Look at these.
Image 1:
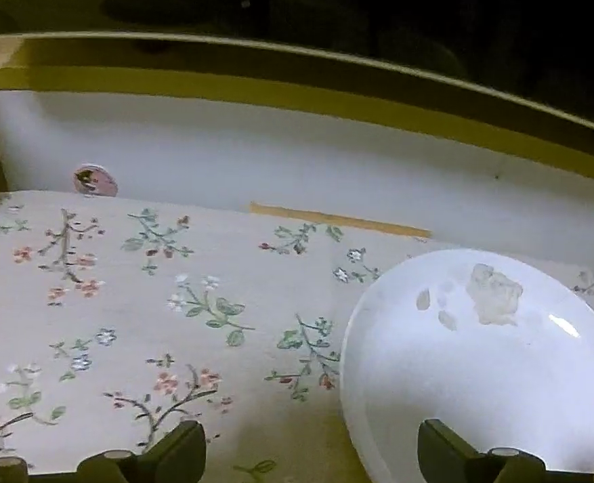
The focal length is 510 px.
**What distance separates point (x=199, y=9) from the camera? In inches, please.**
About 7.0 inches.

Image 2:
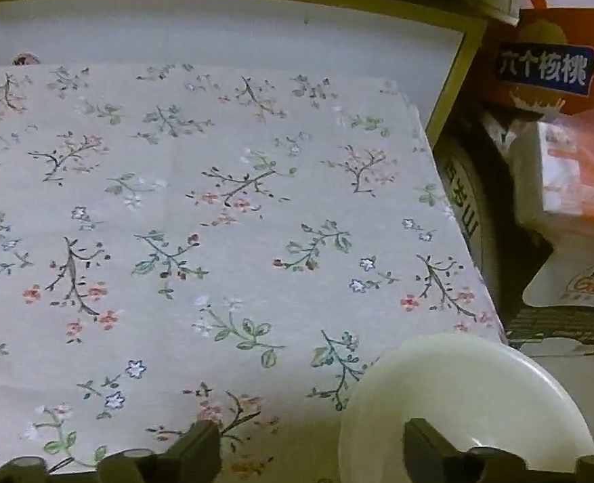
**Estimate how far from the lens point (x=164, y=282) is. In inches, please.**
About 9.7 inches.

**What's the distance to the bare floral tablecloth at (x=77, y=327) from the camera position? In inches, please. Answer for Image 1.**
About 8.7 inches.

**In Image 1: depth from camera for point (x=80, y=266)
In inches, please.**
About 9.6 inches.

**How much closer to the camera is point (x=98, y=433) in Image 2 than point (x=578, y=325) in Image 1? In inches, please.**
2.4 inches.

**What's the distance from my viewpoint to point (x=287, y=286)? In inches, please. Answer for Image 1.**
About 10.1 inches.

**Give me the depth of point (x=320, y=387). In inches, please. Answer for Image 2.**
About 8.8 inches.

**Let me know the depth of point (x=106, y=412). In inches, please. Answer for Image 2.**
About 7.7 inches.

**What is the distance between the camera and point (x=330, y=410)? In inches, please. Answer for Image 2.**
About 8.5 inches.

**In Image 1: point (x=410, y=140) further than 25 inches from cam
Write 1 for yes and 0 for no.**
0

